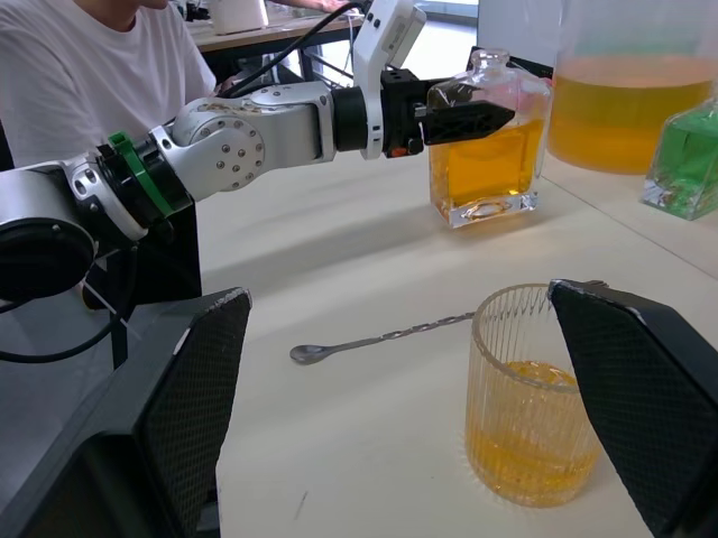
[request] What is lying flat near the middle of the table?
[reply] It is a long metal spoon with a twisted handle.
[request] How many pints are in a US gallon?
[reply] There are 8 US pints in a US gallon.
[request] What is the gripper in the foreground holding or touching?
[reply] A ribbed drinking glass, apparently between its jaws
[request] I want to know how far the spot at pixel 410,378 is from the camera. (in centimeters)
[reply] around 29.4 centimeters
[request] Compared with the person at 101,68, is the spot at pixel 281,402 farther from the camera?
[reply] no
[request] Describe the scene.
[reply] A robot arm reaches across a white table beside a square glass bottle of amber liquid. A ribbed glass with some amber liquid and a long twisted-handle spoon are in front, with more containers of colored liquid behind. A person in a white shirt sits at the upper left.
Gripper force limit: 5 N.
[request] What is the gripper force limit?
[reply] 5 N
